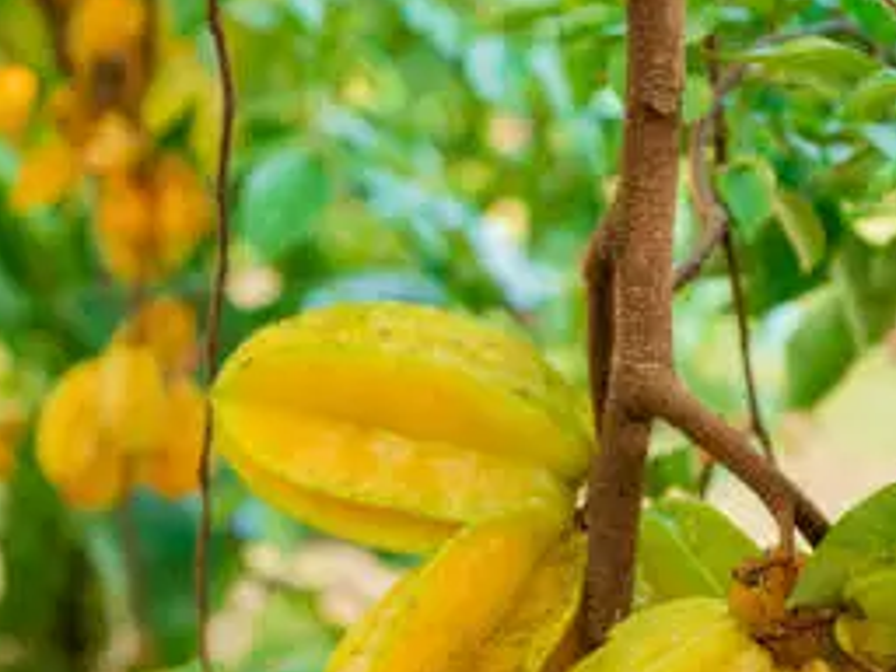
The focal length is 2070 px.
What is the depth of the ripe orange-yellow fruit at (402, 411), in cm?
76.8
